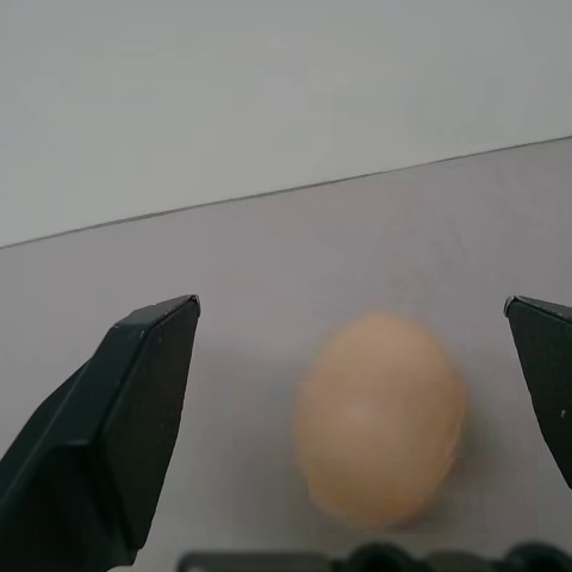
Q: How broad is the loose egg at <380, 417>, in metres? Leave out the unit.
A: 0.039
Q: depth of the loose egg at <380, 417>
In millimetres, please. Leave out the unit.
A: 99
